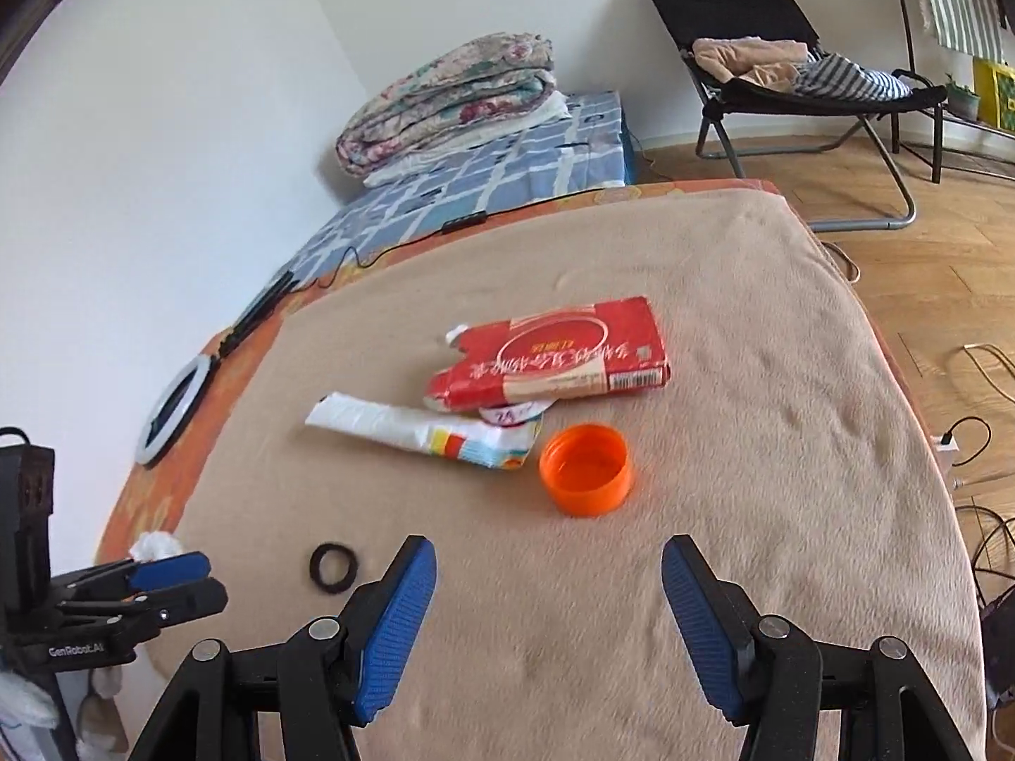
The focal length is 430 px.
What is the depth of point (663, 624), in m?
0.18
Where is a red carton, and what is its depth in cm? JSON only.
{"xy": [558, 363], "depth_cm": 25.5}
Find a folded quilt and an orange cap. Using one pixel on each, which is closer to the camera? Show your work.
Folded quilt: pixel (453, 103), depth ≈ 98.4 cm
Orange cap: pixel (587, 469), depth ≈ 23.5 cm
Comparison: 23.5 < 98.4
Closer: orange cap
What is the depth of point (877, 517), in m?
0.17
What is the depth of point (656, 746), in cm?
14.6
